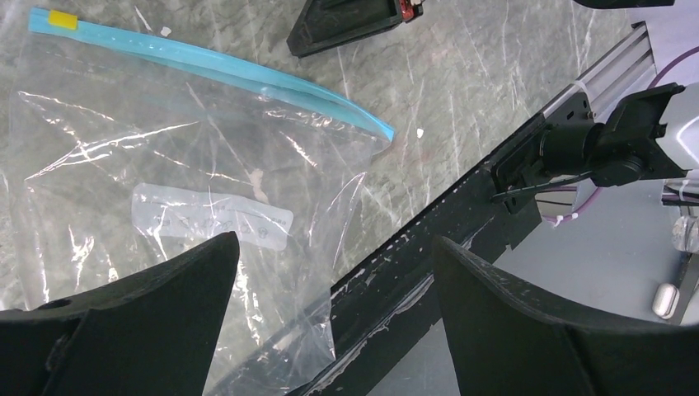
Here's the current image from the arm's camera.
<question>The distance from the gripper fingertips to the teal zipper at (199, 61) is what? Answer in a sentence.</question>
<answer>The teal zipper at (199, 61) is located 205 mm from the end effector's fingertips.</answer>
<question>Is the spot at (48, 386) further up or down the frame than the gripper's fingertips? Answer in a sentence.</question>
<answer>The spot at (48, 386) is further down in the frame.</answer>
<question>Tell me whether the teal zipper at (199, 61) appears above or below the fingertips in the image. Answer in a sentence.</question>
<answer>In the image, the teal zipper at (199, 61) is above the fingertips.</answer>
